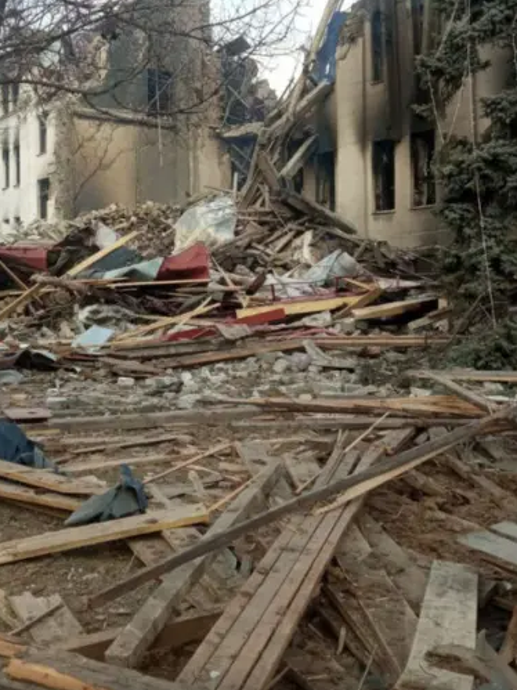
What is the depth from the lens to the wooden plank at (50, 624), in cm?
380.9
